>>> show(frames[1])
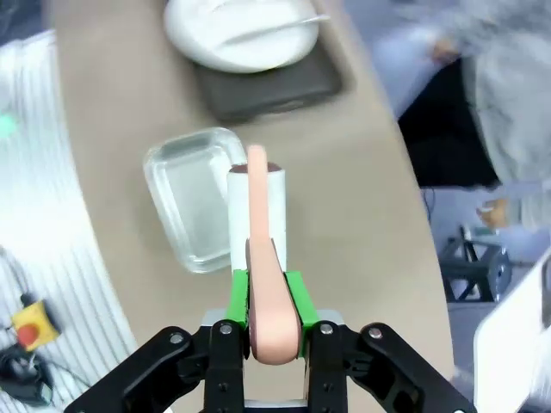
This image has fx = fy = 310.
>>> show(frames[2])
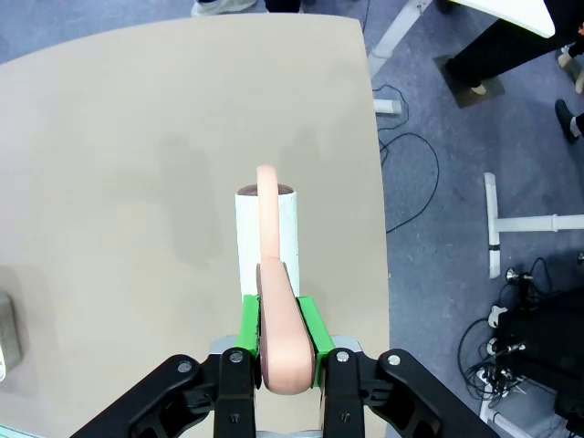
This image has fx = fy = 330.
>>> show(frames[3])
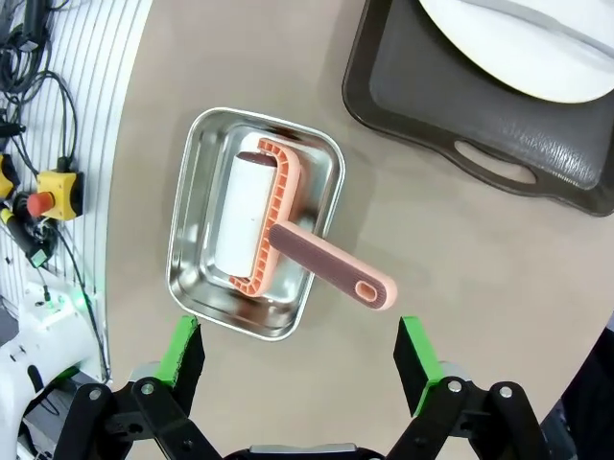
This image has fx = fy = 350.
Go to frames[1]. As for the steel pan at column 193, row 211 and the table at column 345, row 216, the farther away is the table.
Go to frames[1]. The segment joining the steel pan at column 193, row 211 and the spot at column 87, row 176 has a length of 17.5 centimeters.
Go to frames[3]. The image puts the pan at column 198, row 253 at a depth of 33.5 centimeters.
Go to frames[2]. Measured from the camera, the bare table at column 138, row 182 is 36.4 centimeters away.
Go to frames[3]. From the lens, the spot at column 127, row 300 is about 38.6 centimeters away.
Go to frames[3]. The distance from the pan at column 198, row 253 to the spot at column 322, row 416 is 24.3 centimeters.
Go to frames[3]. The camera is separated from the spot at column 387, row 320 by 33.4 centimeters.
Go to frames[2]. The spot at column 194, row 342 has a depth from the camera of 36.7 centimeters.
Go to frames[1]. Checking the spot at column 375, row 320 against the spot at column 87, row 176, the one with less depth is the spot at column 87, row 176.
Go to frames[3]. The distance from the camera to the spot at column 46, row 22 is 44.1 centimeters.
